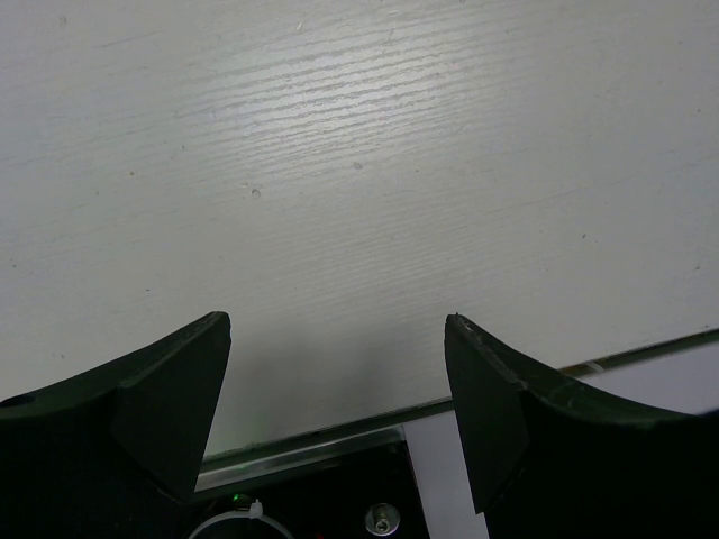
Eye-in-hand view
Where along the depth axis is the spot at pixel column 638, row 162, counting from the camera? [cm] 22.8 centimeters.
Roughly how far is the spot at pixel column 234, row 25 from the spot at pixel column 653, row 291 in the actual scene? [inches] 10.2 inches.
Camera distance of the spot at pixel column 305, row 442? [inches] 9.6 inches.
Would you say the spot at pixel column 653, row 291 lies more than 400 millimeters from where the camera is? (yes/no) No.
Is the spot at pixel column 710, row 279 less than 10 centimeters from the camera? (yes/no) No.
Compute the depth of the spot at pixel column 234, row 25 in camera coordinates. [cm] 21.5 centimeters.
